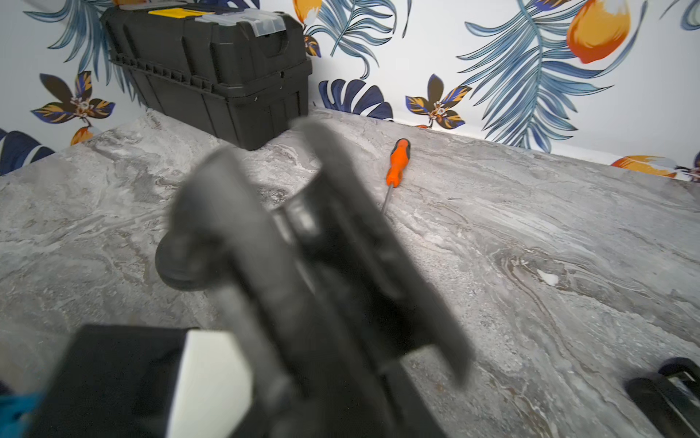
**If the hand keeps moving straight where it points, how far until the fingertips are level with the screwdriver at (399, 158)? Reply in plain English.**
The along-axis distance from the fingertips to the screwdriver at (399, 158) works out to 351 mm.

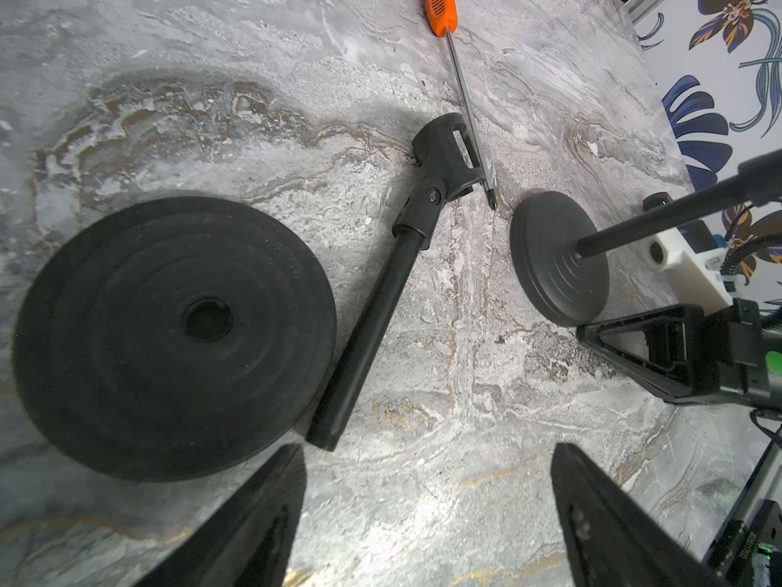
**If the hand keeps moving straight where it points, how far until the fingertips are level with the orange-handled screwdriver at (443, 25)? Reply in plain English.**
The along-axis distance from the fingertips to the orange-handled screwdriver at (443, 25) works out to 267 mm.

